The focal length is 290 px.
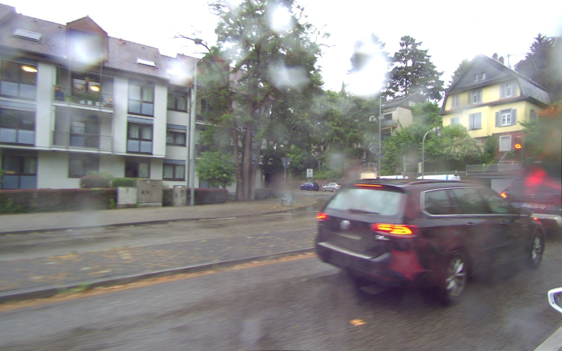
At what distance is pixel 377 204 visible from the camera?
344 centimetres

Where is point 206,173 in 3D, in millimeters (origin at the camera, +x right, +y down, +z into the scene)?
(-4715, -216, 17690)

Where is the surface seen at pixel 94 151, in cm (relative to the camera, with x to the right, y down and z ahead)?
(-1325, -177, 2024)

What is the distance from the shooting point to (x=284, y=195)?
17.1 meters

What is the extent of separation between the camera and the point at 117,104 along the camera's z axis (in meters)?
20.1

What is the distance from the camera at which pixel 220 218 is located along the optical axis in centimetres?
1774

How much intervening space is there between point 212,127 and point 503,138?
3660cm

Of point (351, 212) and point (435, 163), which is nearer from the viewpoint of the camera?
point (351, 212)

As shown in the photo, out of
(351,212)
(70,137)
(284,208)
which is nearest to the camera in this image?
(351,212)

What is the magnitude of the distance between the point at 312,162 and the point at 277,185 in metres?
38.2

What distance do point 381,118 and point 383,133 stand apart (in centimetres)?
333

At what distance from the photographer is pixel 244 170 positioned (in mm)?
19231

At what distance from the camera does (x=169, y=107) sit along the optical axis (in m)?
22.8

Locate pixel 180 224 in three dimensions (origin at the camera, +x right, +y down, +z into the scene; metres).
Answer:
(-5.36, 2.34, 15.06)

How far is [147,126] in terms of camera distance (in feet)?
70.5

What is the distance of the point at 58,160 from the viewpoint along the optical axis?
19203mm

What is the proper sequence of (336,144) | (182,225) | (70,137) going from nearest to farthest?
1. (182,225)
2. (70,137)
3. (336,144)

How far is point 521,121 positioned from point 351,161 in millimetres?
27028

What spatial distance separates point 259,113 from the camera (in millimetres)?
22080

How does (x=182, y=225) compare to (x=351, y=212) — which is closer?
(x=351, y=212)

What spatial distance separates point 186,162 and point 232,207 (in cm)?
1131

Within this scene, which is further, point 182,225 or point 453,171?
point 453,171

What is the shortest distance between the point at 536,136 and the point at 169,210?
33383 mm
